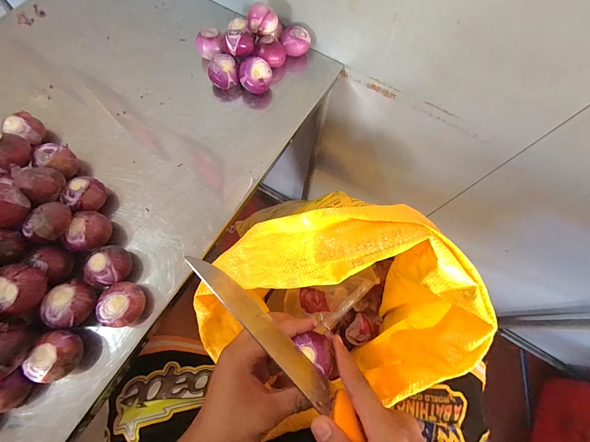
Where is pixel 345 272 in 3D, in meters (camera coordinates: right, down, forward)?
(0.054, 0.056, 0.307)

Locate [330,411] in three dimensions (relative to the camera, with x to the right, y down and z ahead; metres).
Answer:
(0.032, 0.173, 0.259)

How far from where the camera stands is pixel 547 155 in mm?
475

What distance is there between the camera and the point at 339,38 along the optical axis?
49.4 centimetres

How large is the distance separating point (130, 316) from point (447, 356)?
36.7 cm

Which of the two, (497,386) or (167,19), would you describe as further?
(497,386)

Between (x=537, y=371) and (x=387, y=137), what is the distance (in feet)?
3.810

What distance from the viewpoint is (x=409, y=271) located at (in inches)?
12.88

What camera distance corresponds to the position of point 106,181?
0.428 metres

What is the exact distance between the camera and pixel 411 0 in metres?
0.395

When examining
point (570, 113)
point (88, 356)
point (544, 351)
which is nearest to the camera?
point (88, 356)

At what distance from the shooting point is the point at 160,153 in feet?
1.450

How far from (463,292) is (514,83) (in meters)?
0.332

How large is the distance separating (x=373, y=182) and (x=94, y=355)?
0.700m

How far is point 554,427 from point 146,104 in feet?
4.885

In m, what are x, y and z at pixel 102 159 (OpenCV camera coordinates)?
(-0.309, -0.098, 0.446)

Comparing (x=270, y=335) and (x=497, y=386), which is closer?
(x=270, y=335)

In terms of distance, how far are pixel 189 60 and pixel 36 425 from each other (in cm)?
56.7

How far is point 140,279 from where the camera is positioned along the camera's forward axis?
0.381 meters

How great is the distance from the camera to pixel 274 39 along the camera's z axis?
0.492 metres

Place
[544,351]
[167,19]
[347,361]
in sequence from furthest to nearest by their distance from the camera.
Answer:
[544,351] > [167,19] > [347,361]

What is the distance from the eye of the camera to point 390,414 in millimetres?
251

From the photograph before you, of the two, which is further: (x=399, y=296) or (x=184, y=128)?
(x=184, y=128)
